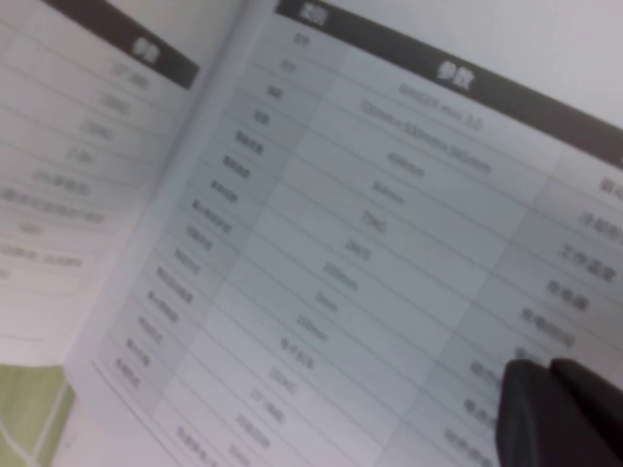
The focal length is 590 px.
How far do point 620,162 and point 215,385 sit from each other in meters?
0.121

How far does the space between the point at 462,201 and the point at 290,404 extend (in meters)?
0.071

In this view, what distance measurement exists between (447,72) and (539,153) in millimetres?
32

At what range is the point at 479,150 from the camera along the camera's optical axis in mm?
146

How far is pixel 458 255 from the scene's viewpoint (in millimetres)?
145

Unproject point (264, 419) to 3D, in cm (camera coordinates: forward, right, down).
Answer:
(16.4, -1.2, 4.8)

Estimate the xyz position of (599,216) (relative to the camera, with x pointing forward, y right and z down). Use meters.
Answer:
(0.133, 0.065, -0.007)

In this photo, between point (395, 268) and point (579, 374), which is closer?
point (579, 374)

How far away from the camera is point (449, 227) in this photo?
5.79 inches

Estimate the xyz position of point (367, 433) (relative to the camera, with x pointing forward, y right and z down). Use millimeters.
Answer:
(150, 15, 47)

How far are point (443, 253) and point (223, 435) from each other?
0.267ft

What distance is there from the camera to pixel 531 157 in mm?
141

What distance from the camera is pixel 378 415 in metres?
0.149

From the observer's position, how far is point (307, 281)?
16.3 cm

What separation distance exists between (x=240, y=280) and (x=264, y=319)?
0.046 feet

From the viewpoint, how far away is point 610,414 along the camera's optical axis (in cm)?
9.3

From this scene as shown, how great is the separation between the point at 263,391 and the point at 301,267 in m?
0.037

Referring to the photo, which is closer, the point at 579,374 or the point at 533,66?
the point at 579,374

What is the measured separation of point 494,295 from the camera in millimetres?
140

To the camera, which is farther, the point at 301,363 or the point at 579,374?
the point at 301,363

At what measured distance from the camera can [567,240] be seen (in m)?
0.135
